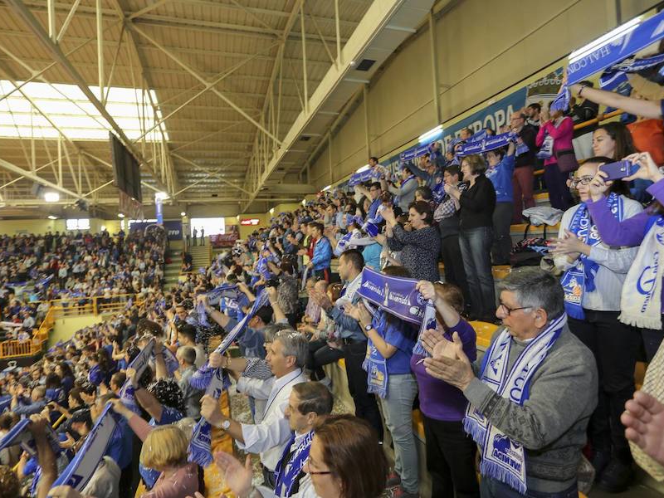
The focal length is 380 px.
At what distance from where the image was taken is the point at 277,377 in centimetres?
249

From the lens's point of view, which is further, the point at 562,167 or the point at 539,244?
the point at 562,167

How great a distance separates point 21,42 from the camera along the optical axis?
967cm

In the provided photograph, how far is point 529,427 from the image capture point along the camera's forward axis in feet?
4.26

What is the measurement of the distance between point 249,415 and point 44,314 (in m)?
15.0

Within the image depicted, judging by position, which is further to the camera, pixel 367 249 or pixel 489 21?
pixel 489 21

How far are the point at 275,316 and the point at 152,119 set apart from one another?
14474mm

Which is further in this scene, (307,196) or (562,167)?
(307,196)

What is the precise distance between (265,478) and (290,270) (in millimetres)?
3444

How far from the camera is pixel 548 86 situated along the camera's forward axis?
19.7 feet

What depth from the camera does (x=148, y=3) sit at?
29.4 feet

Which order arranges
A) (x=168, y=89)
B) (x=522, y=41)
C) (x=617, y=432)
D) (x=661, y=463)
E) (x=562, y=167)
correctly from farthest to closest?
(x=168, y=89), (x=522, y=41), (x=562, y=167), (x=617, y=432), (x=661, y=463)

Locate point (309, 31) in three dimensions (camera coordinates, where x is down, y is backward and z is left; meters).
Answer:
(-5.76, -10.08, 0.60)

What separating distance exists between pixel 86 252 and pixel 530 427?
26.4 meters

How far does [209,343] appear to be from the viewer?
6960 millimetres

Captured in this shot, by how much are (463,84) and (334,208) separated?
4.03m

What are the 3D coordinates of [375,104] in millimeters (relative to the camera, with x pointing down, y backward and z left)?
(-4955, -13074, -1505)

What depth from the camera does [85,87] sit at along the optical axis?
6.85 metres

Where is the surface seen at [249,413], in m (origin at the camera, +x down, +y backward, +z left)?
(2.00, -4.64, 1.00)

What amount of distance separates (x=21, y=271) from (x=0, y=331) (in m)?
7.06

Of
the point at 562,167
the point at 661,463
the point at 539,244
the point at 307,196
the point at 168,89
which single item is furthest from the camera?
the point at 307,196

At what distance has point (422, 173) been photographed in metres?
6.24

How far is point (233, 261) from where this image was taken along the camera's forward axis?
11421 mm
